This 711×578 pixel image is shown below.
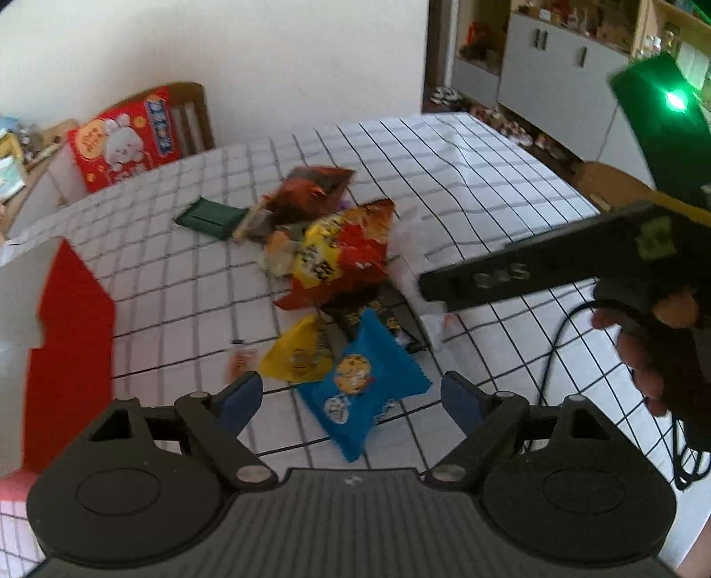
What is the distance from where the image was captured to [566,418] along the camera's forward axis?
7.2 centimetres

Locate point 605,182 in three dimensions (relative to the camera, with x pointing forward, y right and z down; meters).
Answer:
(0.450, 0.461, -0.210)

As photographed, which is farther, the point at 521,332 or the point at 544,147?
the point at 544,147

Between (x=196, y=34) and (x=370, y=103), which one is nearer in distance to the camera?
(x=196, y=34)

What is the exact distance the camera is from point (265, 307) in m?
0.291

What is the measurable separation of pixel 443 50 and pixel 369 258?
9.855ft

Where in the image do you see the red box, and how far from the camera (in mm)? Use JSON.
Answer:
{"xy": [71, 346], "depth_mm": 191}

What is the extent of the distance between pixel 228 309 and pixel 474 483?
272mm

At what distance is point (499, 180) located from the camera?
16.23 inches

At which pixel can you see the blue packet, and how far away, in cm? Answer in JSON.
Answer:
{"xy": [361, 385], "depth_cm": 19.6}

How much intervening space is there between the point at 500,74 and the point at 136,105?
2.388 metres

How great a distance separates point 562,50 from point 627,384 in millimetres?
2185

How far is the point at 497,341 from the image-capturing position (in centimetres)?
26.4

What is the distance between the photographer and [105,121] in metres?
0.675

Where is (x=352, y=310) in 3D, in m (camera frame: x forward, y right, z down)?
(0.251, 0.000, 0.010)

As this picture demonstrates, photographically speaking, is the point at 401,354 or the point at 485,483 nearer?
the point at 485,483

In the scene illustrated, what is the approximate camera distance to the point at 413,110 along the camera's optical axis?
3.897 ft

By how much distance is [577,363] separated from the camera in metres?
0.246

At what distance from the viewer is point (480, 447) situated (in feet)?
0.219
